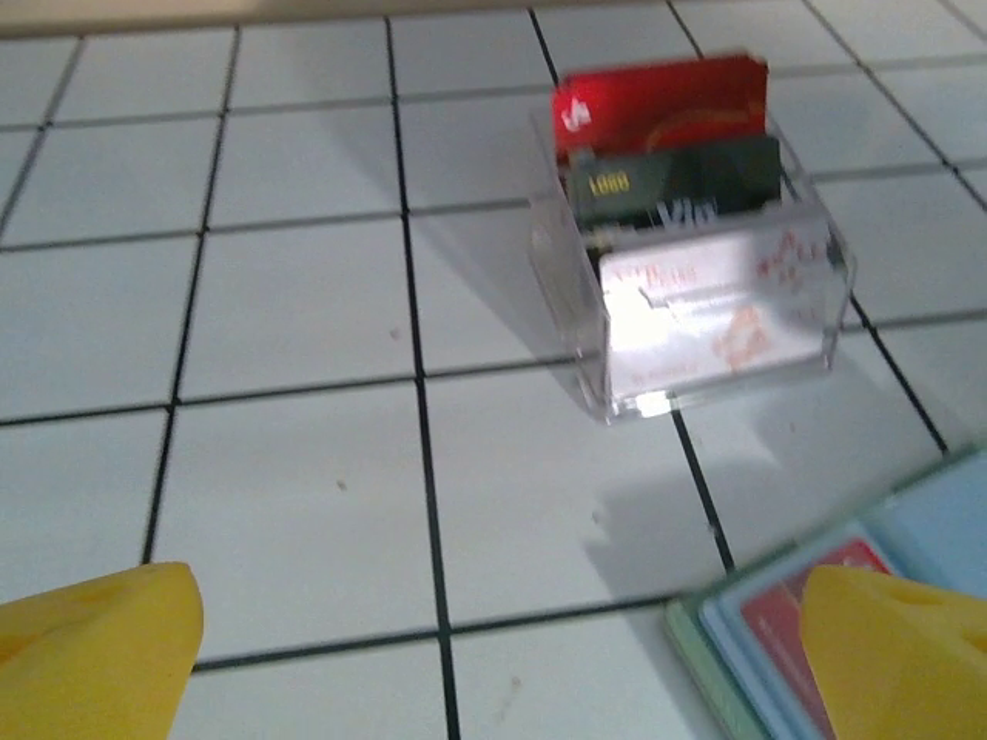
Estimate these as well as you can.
Operator: Compute the lateral displacement of the red credit card near (x=690, y=100) from the center of the fingertips.
Robot: Right 7.9 centimeters.
Operator: Along the gripper's pointing direction, how far is the fingertip plane from the red credit card near (x=690, y=100)?
Robot: Roughly 20.2 centimeters.
Operator: vertical offset of the red credit card near (x=690, y=100) from the tool axis in the gripper's own frame?
Robot: Up 6.2 centimeters.
